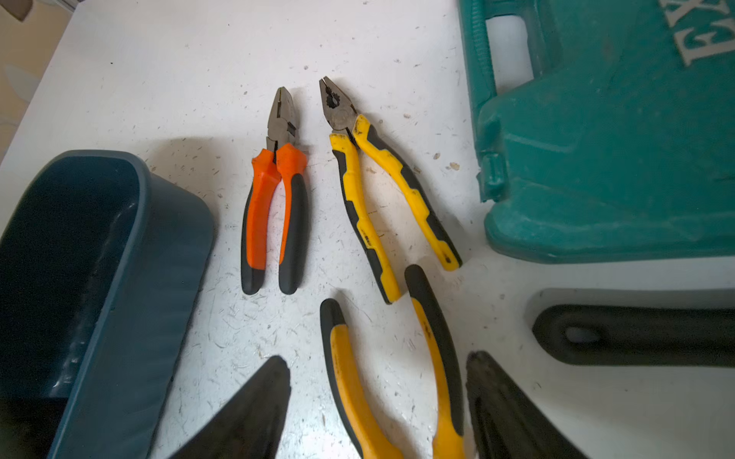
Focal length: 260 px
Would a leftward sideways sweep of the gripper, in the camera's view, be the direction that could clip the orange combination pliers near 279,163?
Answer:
yes
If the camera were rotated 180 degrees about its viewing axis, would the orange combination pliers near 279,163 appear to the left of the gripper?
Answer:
no
